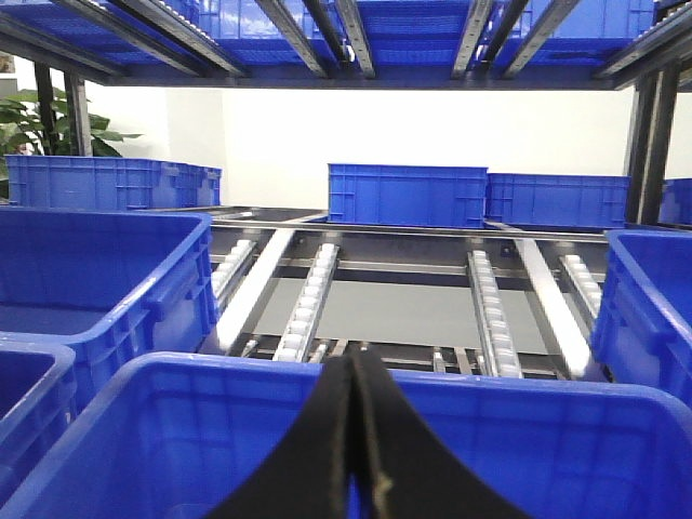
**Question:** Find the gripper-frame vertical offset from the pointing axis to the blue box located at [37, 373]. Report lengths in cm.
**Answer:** down: 19.2

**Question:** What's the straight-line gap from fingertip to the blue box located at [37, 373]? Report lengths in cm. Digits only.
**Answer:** 44.0

